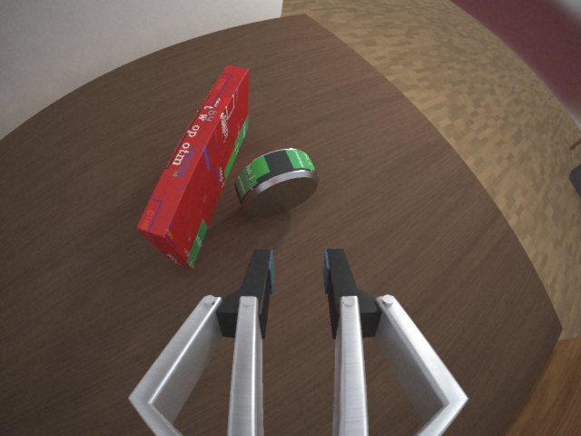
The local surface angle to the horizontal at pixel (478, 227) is 0 degrees.
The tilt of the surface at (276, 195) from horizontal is 90 degrees.
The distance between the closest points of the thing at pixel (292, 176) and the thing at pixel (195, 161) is 2 cm.
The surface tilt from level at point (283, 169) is 1 degree.
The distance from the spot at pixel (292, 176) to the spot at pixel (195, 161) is 9 cm.
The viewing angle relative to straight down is 24 degrees.
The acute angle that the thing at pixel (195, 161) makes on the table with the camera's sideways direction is 76 degrees.
